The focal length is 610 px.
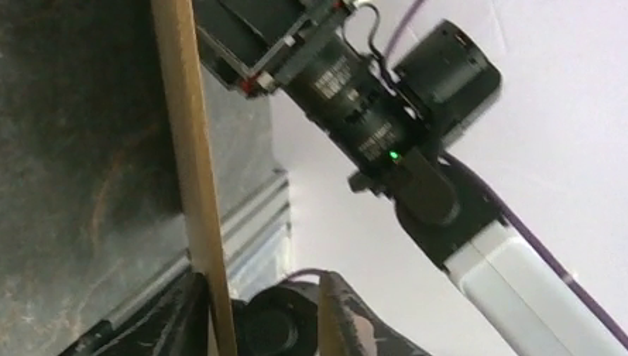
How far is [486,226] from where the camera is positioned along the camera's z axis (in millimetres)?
425

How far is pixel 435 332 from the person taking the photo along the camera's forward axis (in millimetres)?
790

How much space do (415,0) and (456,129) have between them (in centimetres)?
26.8

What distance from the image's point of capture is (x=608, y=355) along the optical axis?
40.6 centimetres

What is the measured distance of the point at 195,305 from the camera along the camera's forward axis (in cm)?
12.0

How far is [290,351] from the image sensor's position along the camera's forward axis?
44.8 centimetres

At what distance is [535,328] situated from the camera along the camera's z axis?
416mm

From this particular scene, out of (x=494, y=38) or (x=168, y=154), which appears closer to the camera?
(x=168, y=154)

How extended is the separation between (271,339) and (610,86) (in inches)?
17.23

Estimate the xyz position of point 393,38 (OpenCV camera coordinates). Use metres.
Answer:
(0.084, -0.149, 0.677)

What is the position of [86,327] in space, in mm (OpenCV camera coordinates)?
(-158, 104, 409)

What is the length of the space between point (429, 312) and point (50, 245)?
53.4 cm

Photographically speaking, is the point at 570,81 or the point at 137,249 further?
the point at 570,81

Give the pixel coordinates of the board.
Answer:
(170, 40)

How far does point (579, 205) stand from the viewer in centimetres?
68.8

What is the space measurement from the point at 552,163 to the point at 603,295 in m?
0.169

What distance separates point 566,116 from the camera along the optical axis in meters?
0.663

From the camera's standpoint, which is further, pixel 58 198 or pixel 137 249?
pixel 137 249
